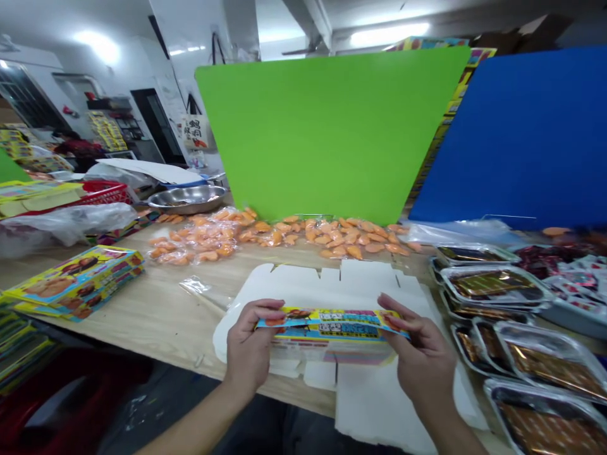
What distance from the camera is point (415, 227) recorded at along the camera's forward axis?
2.260 ft

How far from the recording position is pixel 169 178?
3.308 feet

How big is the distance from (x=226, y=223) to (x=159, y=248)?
0.251 metres

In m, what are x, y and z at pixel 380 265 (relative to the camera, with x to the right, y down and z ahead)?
(0.211, 0.137, 0.562)

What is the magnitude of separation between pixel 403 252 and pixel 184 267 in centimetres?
67.8

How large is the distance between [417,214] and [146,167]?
1.382 meters

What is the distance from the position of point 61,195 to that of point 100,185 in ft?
0.927

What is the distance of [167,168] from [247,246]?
88.4cm

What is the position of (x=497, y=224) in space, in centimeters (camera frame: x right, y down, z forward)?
(71.5, -1.6, 78.6)

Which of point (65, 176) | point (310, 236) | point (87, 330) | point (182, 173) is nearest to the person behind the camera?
point (87, 330)

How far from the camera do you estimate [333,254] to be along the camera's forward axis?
612mm

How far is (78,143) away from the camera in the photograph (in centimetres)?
243.1

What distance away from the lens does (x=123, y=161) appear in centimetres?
101.3

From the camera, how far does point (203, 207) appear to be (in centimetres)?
86.5

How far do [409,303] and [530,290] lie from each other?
20.0 cm

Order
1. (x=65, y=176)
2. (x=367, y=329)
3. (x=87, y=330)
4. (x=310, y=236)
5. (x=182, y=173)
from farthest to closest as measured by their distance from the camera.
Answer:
(x=65, y=176)
(x=182, y=173)
(x=310, y=236)
(x=87, y=330)
(x=367, y=329)

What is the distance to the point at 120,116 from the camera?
393.1cm

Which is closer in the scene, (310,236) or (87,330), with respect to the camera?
(87,330)

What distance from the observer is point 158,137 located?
5.269 metres

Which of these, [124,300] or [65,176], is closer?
[124,300]

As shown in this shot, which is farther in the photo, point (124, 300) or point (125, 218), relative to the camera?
point (125, 218)

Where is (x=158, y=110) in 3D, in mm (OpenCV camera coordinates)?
(-3224, -3456, 4158)

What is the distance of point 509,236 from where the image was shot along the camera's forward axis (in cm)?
72.1
